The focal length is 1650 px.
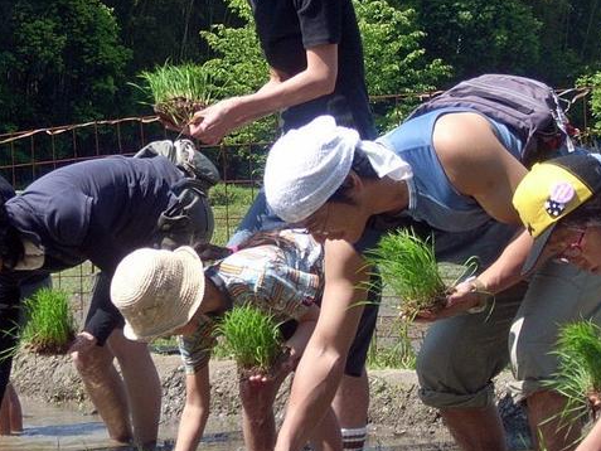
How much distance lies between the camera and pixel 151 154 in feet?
20.9

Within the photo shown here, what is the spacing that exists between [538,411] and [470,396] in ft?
0.69

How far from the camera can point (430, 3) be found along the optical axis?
5984cm

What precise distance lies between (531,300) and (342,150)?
2.67 feet

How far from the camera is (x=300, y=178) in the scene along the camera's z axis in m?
4.48

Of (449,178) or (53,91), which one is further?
(53,91)

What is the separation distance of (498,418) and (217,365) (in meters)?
2.74

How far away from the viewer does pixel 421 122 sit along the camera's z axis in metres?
4.82

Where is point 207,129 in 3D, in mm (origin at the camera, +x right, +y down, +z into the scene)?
(-300, -310, 5311)

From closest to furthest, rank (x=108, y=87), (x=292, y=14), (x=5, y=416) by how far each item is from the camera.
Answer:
(x=292, y=14)
(x=5, y=416)
(x=108, y=87)

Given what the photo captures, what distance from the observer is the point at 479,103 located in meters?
4.82

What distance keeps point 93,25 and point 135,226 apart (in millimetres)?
39743

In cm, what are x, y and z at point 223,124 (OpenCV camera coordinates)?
(-25, -33, 533)

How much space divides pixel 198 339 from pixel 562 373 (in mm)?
1231

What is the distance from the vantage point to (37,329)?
6.41m

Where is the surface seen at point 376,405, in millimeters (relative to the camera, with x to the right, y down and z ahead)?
(321, 764, 7064)

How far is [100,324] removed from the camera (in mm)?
6208

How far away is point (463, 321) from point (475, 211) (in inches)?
14.0

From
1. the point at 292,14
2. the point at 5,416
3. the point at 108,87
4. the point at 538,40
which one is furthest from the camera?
the point at 538,40

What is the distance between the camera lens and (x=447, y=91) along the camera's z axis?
5.15 meters

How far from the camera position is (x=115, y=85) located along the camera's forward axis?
43451 millimetres

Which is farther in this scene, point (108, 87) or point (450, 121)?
point (108, 87)

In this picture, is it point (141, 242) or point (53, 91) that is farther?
point (53, 91)
